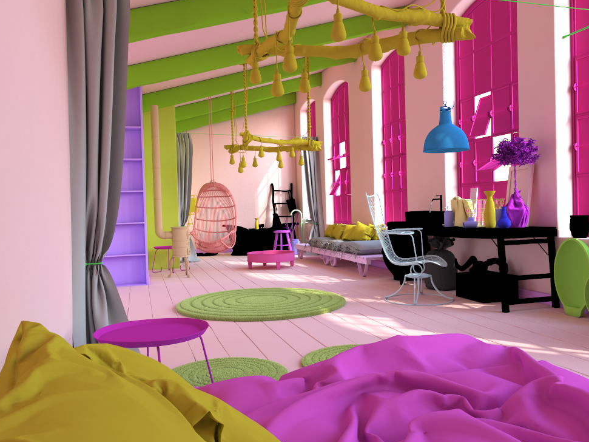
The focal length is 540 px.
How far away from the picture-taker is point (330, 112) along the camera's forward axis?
39.9 feet

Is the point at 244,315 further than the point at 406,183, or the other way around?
the point at 406,183

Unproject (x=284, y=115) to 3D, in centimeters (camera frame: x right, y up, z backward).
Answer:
(-27, 279, -1417)

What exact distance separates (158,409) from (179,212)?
10737mm

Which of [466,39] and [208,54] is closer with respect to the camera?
[466,39]

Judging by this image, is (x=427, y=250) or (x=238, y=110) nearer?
(x=427, y=250)

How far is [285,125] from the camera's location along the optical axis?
14.2m

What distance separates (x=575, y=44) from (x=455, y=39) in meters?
2.26

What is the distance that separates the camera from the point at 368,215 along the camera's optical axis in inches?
391

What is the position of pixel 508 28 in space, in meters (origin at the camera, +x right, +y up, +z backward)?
(2.54, 2.28, -6.42)

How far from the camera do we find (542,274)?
5.40 metres

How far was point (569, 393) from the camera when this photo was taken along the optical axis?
1.68 m

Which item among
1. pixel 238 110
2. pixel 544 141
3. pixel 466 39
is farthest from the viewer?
pixel 238 110

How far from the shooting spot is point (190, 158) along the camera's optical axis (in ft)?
38.3

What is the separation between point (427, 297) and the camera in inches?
246

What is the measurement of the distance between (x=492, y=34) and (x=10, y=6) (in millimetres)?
6139

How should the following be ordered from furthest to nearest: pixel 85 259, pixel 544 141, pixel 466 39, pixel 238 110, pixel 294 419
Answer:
1. pixel 238 110
2. pixel 544 141
3. pixel 466 39
4. pixel 85 259
5. pixel 294 419

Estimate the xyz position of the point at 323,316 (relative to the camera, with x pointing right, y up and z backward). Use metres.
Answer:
(0.28, -0.94, -5.30)

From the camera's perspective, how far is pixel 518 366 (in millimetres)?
2247

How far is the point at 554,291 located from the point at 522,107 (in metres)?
2.01

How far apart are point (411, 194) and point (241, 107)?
6.67 m

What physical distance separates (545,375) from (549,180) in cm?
413

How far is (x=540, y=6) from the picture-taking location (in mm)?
5603
